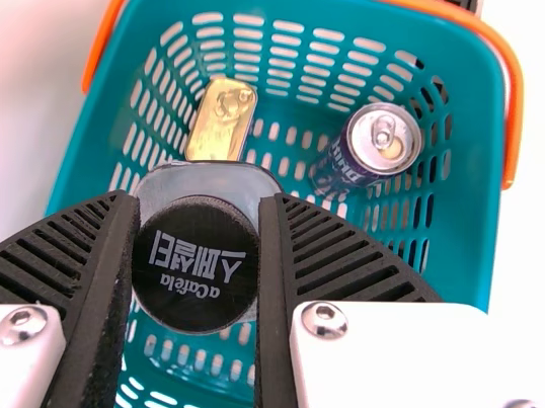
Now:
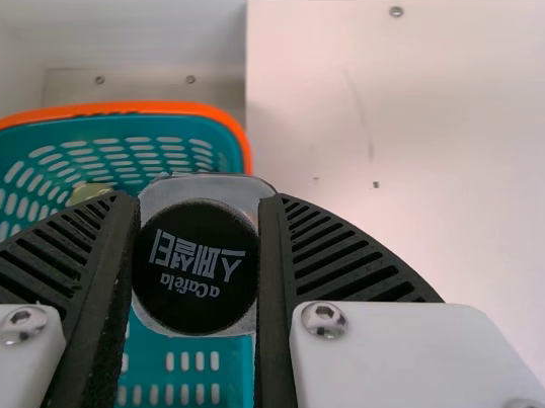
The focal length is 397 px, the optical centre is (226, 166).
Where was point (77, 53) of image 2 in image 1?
out of view
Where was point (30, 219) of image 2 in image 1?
[166, 99]
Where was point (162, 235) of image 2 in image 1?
moved
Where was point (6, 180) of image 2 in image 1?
[161, 41]
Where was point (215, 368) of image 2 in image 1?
hidden
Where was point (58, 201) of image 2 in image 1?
[191, 90]
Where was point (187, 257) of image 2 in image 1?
moved
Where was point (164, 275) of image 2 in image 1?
moved
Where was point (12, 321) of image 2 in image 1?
on the gripper
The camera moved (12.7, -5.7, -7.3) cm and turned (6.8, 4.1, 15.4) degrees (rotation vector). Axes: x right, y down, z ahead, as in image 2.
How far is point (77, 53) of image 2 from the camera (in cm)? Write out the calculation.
Match in image 1: out of view, so can't triangulate
Depth ~ 56.0 cm
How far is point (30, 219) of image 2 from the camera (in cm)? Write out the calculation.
Match in image 1: (166, 99)
Lens distortion: small
With the camera's turn undone = (166, 99) rotated by (-6.8, -4.1, -15.4) degrees = (128, 168)
Shift in x = 128 - 30 = 98 px
Pixels from centre = 128 - 226 = -98 px
Depth = (focal length * move right - pixels from centre * move ahead) / shift = (397 * 12.7 - (-98) * (-7.3)) / 98 = (5041.9 - 715.4) / 98 = 4326.5 / 98 = 44.1 cm
